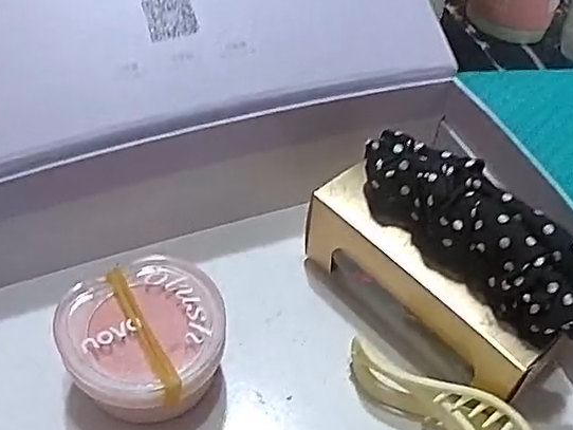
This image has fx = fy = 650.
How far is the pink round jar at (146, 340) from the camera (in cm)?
20.5
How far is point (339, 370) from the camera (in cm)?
23.1
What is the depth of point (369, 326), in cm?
24.1
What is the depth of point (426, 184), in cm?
20.0
